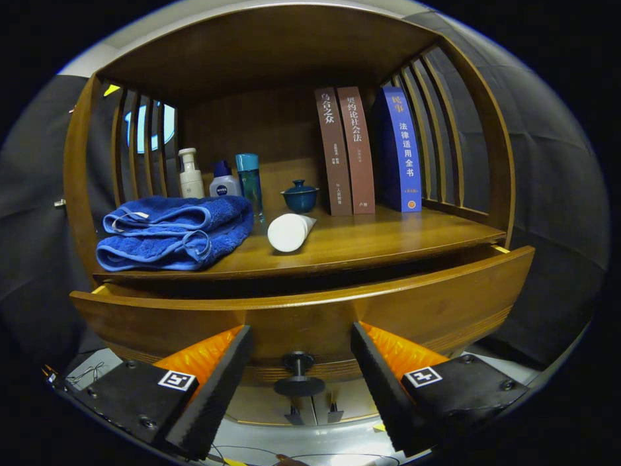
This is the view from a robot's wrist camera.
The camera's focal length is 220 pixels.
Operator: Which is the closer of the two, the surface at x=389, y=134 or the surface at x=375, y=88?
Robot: The surface at x=389, y=134, by the look of it.
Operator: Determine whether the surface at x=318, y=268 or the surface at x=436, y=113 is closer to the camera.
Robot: Should be the surface at x=318, y=268.
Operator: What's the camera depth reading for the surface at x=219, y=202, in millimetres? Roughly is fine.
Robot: That's 228 mm.
